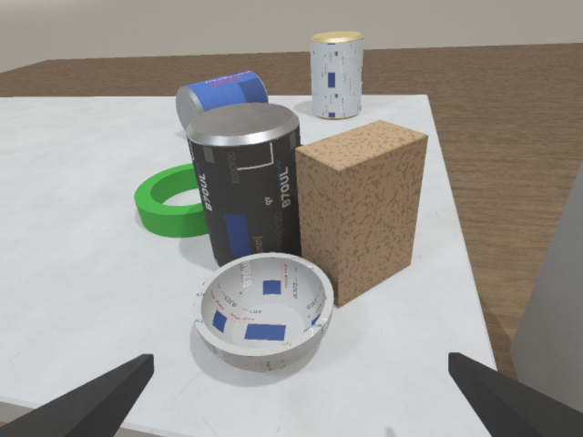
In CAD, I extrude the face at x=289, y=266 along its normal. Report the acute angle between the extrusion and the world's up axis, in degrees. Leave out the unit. 84
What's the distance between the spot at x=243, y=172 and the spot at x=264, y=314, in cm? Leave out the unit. 9.3
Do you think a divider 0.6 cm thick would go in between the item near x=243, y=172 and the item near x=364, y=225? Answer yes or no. Yes
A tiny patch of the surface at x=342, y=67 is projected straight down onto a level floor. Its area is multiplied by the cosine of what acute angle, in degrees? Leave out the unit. 90
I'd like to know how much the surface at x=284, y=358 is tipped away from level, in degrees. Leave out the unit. 83
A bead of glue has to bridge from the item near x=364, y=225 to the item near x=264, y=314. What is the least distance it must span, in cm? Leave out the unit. 0.6
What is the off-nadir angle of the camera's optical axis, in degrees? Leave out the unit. 57
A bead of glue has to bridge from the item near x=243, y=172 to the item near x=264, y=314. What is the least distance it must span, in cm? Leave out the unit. 0.6
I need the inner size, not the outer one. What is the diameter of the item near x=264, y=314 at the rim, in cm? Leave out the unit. 7.2
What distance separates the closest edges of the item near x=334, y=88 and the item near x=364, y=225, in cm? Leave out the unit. 29.5
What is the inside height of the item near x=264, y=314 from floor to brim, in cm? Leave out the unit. 2.9
